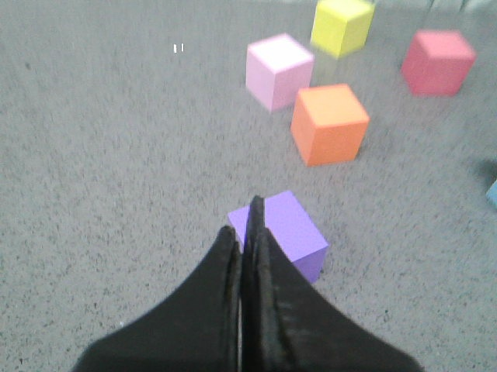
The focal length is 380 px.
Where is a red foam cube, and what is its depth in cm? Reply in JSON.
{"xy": [439, 61], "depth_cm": 49.2}
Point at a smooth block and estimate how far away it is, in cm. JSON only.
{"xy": [280, 65], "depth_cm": 45.7}
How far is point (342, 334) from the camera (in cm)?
6.7
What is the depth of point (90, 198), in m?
0.386
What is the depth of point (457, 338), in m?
0.307
